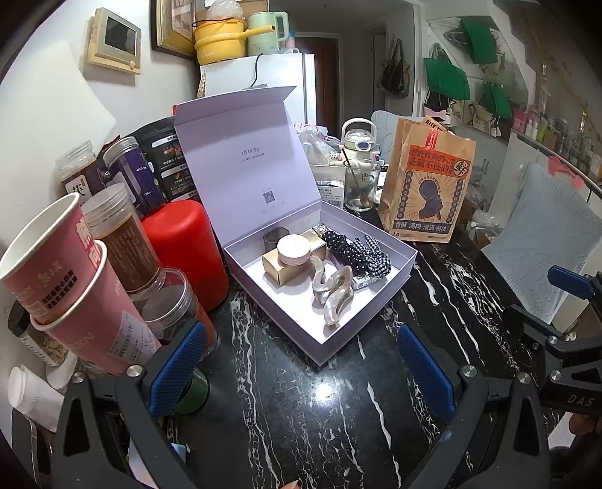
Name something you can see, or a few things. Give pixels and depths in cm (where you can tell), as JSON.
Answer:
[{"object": "open lilac gift box", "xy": [391, 280], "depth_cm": 29.3}, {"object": "pink round jar", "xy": [294, 249], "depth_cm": 33.9}, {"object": "small dark cylinder", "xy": [275, 238]}, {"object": "red canister", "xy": [184, 248], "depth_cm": 25.2}, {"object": "printed brown paper bag", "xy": [425, 184], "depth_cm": 35.9}, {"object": "gold carton", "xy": [277, 267], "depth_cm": 34.2}]

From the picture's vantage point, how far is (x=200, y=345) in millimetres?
104

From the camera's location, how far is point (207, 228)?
0.923 feet

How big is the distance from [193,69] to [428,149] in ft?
3.871

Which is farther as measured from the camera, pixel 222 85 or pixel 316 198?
pixel 222 85

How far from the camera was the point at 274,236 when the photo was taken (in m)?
0.401

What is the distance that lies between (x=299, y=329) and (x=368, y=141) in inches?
19.29

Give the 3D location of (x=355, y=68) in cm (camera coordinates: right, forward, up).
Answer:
(80.5, 248.4, 272.0)

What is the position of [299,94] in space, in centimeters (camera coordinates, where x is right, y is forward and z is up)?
(-0.4, 85.9, 71.8)

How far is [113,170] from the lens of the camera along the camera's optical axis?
223 millimetres

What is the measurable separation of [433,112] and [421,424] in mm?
2063

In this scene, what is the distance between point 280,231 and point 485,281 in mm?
413

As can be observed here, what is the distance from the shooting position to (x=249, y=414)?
0.217m

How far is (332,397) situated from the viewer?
0.232 metres

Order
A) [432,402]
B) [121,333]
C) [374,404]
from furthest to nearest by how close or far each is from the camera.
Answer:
[374,404] → [121,333] → [432,402]

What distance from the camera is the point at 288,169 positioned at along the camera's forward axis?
0.407 m

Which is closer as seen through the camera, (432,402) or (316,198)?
(432,402)

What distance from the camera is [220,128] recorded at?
0.329 metres
